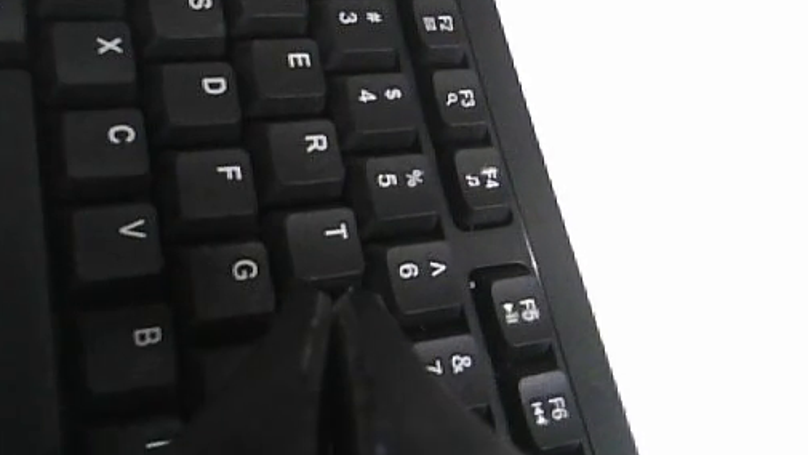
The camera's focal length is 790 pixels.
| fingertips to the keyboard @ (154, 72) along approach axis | 4.9 centimeters. |
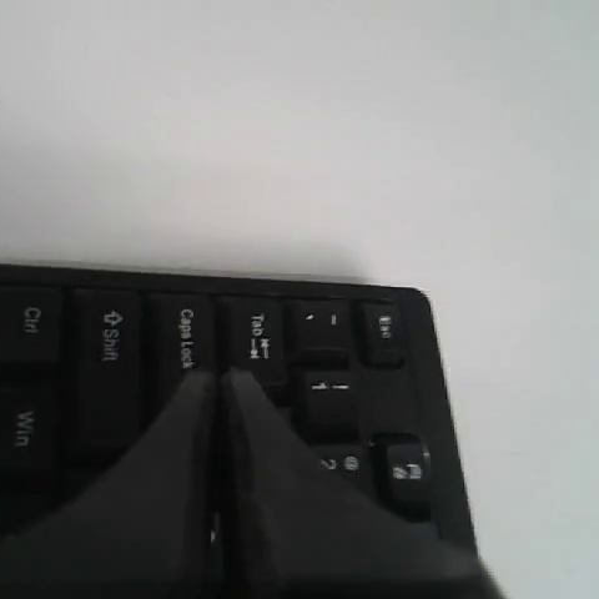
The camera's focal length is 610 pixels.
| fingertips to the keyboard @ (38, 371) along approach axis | 2.3 centimeters. |
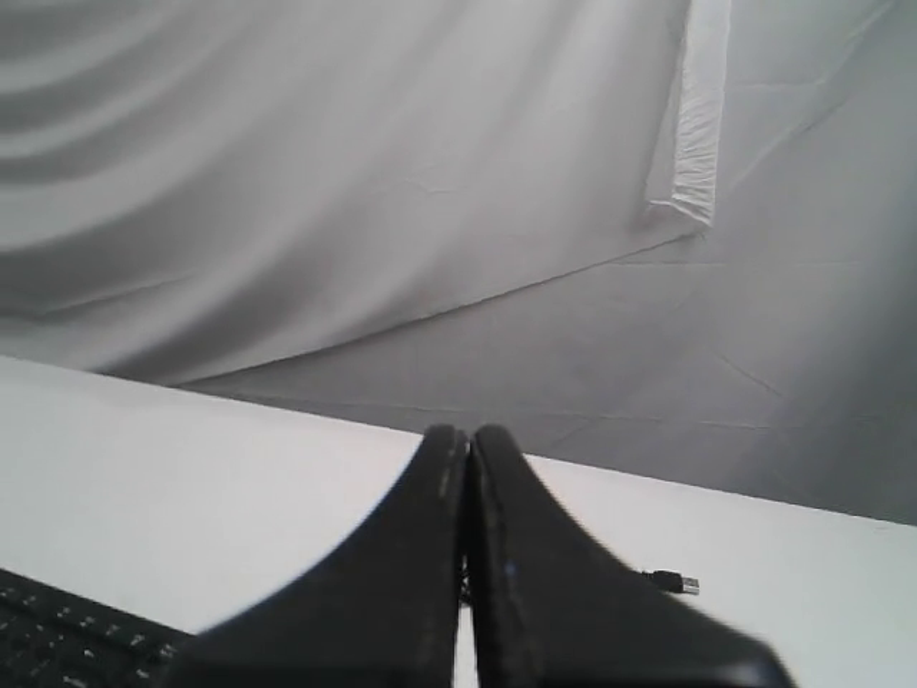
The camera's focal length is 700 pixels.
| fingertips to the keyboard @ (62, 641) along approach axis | 21.3 centimeters. |
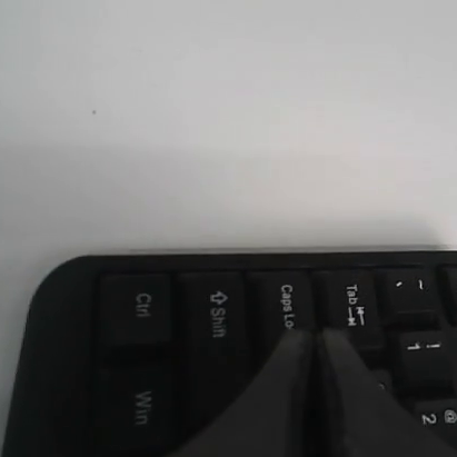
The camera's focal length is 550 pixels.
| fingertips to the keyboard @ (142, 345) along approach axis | 1.5 centimeters. |
